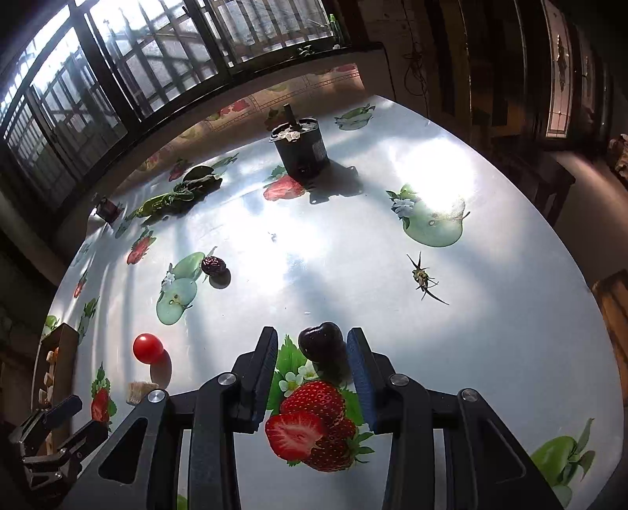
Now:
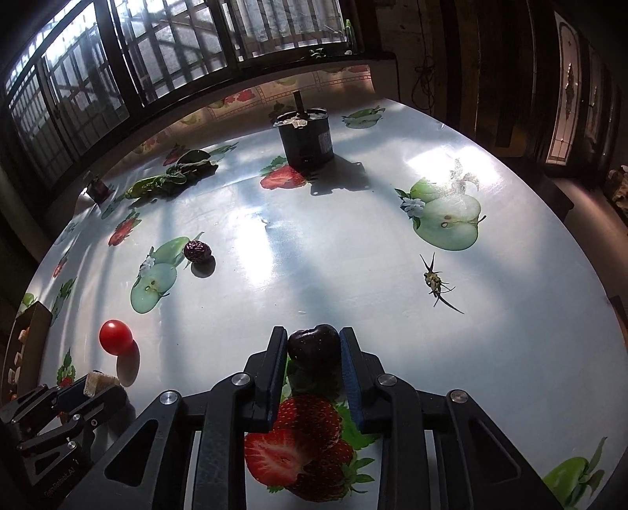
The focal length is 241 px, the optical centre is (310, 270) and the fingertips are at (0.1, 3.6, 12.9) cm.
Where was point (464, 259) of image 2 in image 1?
[449, 255]
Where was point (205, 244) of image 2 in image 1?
[220, 259]
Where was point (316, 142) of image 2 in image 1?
[310, 152]
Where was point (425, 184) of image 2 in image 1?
[414, 184]
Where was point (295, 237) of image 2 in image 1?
[299, 245]
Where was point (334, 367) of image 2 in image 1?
[337, 357]
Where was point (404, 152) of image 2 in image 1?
[393, 153]
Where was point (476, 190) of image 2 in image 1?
[460, 187]
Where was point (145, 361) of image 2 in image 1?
[177, 366]
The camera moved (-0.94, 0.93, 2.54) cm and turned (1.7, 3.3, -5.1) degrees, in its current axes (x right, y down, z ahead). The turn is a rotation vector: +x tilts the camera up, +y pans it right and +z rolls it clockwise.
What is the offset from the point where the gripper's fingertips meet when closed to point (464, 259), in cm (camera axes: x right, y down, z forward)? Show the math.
Match in image 1: (449, 255)
Lens distortion: too large to triangulate
Depth by eye ~ 14.0 cm
Right of the camera ~ 10.5 cm
Down from the camera ~ -0.8 cm
Offset = (right, down, depth) - fingertips = (10.5, -0.8, 14.0) - (0.1, 3.6, 12.9) = (10.4, -4.4, 1.1) cm
Between the fingers? no
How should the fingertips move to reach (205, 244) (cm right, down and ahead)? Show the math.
Match in image 1: (220, 259)
Lens distortion: small
Without the rotation = (220, 259) rotated by (-1.7, -3.3, 5.1) degrees = (205, 257)
Disparity in y = 257 - 244 = 13 px
Pixels from centre = 257 - 270 = -13 px
Depth = (focal length * move down - pixels from centre * move ahead) / disparity = (241 * 0.93 - (-13) * 2.54) / 13 = (224.13 - (-33.02)) / 13 = 257.15 / 13 = 19.8 cm
Right of the camera ~ -9.2 cm
Down from the camera ~ -2.3 cm
Offset = (right, down, depth) - fingertips = (-9.2, -2.3, 19.8) - (0.1, 3.6, 12.9) = (-9.3, -5.9, 6.9) cm
Between the fingers? no
